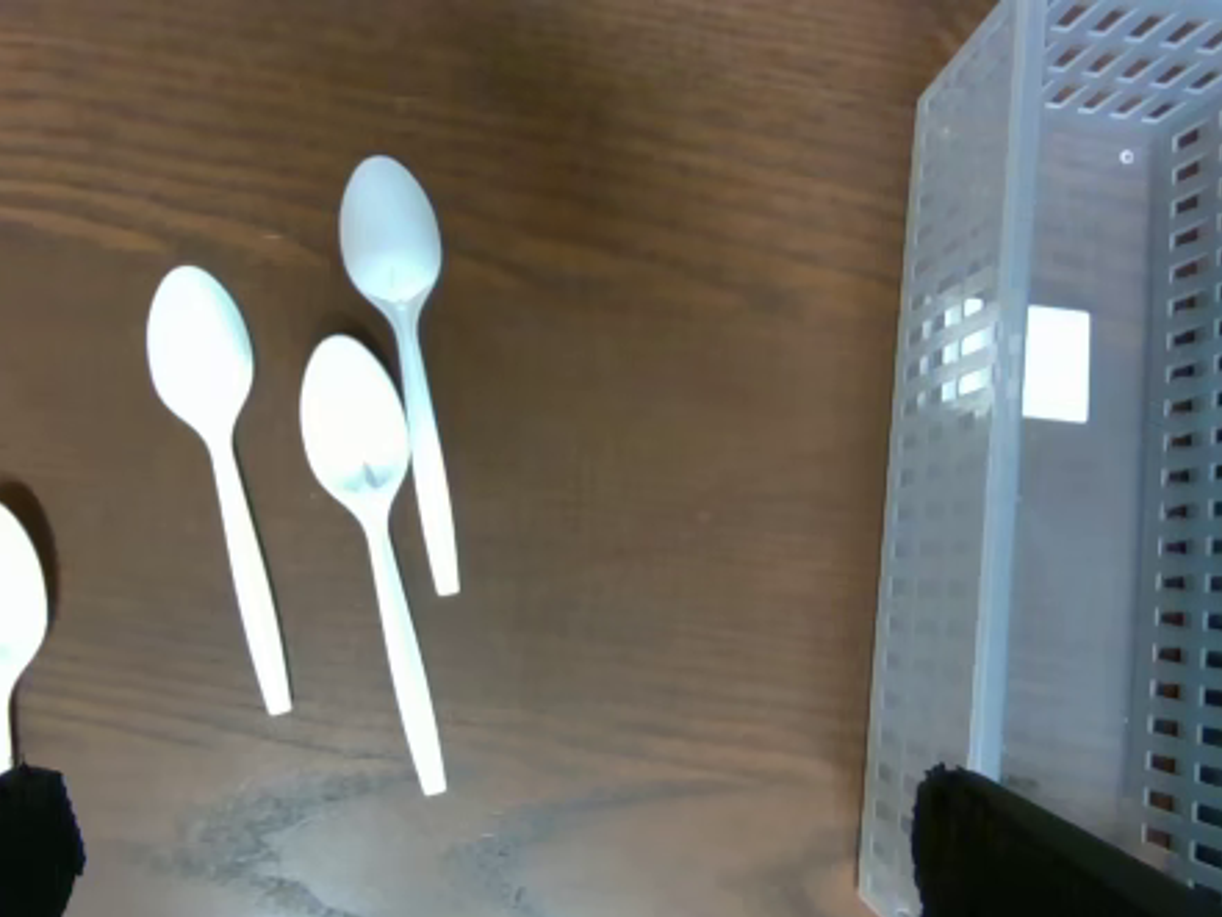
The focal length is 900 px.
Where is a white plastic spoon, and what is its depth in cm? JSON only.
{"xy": [386, 223], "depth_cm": 33.7}
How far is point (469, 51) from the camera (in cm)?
35.2
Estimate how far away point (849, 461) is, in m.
0.348
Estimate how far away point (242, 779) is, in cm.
32.3
